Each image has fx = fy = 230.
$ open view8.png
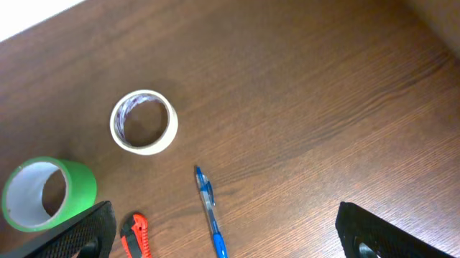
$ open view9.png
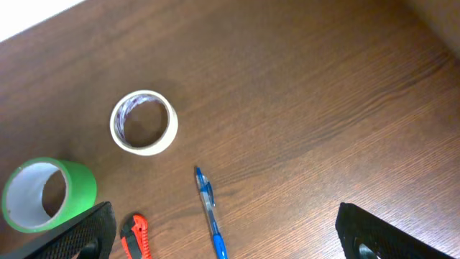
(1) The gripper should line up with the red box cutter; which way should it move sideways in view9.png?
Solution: left
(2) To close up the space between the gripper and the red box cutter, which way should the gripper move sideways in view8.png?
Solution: left
